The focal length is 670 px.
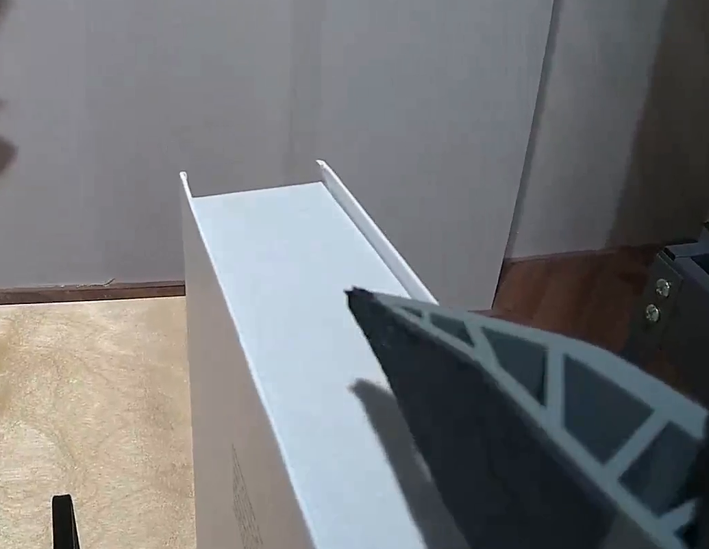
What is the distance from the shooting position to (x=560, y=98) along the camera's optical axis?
178.7cm

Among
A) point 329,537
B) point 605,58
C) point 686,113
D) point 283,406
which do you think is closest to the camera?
point 329,537

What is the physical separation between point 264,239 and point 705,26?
1977 mm

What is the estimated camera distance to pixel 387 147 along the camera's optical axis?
58.92 inches

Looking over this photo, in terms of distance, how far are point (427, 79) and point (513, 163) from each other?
1.026ft

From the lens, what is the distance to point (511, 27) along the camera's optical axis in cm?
142.1

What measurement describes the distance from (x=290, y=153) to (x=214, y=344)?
1469 mm

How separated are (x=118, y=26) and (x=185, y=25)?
0.151 metres

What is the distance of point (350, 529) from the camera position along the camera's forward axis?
120mm

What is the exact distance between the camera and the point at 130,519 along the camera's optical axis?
0.388 metres

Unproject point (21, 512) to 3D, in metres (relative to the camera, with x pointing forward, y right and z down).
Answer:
(0.374, -0.184, 0.146)

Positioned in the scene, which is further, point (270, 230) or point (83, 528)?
point (83, 528)

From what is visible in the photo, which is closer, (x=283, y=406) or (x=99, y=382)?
(x=283, y=406)

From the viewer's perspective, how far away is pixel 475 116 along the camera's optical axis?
4.980ft

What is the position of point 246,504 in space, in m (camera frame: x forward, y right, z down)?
(0.174, -0.025, 0.057)

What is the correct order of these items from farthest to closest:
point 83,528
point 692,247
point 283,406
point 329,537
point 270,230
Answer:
point 692,247
point 83,528
point 270,230
point 283,406
point 329,537

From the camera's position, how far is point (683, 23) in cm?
178.1

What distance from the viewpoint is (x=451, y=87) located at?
1458mm

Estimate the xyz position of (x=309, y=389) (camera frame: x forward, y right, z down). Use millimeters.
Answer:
(146, -9, 24)

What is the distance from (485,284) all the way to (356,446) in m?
1.698

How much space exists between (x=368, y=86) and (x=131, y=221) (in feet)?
2.262

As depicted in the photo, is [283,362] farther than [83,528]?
No

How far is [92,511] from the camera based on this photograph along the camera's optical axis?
386 millimetres
